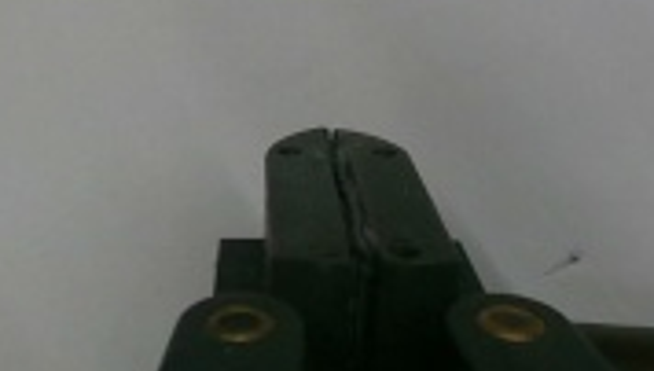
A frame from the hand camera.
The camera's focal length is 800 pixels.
closest to lens, point [159, 108] or point [339, 266]: point [339, 266]
closest to lens, point [222, 31] or point [284, 292]: point [284, 292]
true distance point [339, 266] to point [222, 31]: 6.8 cm
lens-to-point [417, 1] distance: 13.8 cm
depth to point [53, 115]: 12.9 cm
measured depth of point [12, 56]: 13.2 cm
